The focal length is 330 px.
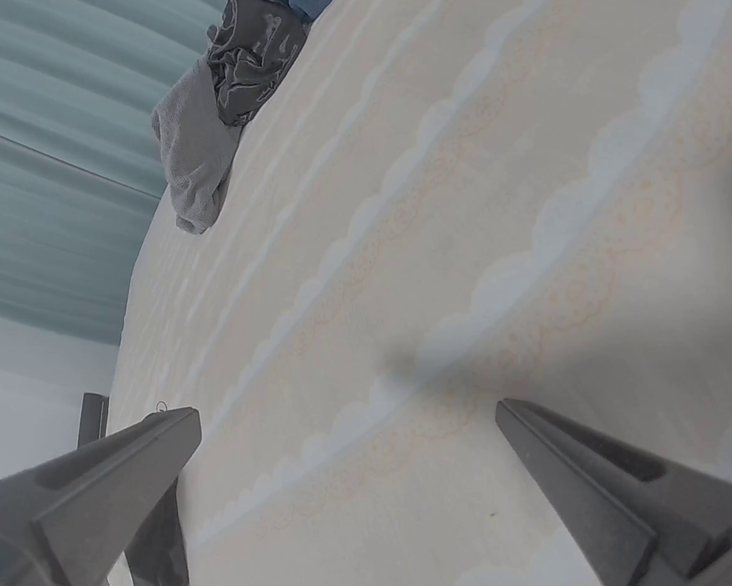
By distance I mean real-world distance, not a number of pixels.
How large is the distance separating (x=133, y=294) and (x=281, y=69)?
118.5 cm

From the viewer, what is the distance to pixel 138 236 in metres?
1.659

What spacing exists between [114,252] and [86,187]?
1.603 feet

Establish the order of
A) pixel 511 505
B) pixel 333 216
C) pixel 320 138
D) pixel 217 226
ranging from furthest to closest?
pixel 217 226
pixel 320 138
pixel 333 216
pixel 511 505

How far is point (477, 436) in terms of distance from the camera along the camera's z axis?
0.097m

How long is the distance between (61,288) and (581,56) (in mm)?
2737

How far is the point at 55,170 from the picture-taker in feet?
3.826

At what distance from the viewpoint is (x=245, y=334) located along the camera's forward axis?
9.17 inches

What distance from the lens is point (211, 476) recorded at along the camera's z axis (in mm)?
231

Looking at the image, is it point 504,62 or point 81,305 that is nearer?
point 504,62

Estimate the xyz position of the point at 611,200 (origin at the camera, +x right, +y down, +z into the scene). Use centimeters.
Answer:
(7.1, -2.4, 7.9)

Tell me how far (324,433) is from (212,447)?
0.151 m

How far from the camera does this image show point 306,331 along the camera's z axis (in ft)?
0.579

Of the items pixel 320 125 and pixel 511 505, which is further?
pixel 320 125

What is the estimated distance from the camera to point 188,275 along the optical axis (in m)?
0.415

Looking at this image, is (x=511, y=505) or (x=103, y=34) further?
(x=103, y=34)

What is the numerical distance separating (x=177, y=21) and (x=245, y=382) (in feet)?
5.054

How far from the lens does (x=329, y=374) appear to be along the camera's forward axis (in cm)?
15.5

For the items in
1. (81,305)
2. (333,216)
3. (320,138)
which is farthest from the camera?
(81,305)

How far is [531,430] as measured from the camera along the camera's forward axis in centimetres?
7.5

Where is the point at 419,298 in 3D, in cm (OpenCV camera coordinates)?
(2.1, 0.2, 12.5)

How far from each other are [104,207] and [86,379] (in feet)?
4.920

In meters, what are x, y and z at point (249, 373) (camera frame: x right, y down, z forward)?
(-0.080, 0.057, 0.217)
